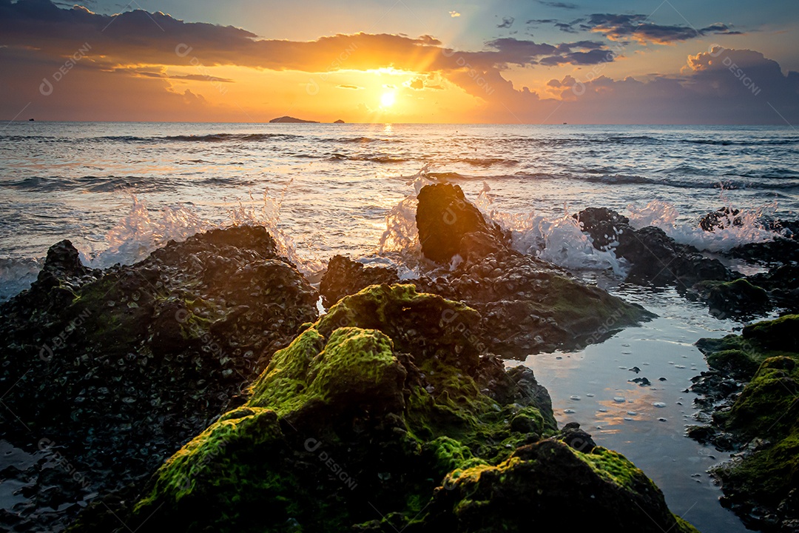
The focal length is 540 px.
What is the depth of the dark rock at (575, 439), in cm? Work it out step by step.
Edge pixels: (563, 427), (592, 449)
True size ≈ 26.3 cm
Apparent size = √((592 − 563)² + (449 − 427)²) = 36 px
Depth = focal length × true size / apparent size = 540 × 26.3 / 36 = 394.5 cm
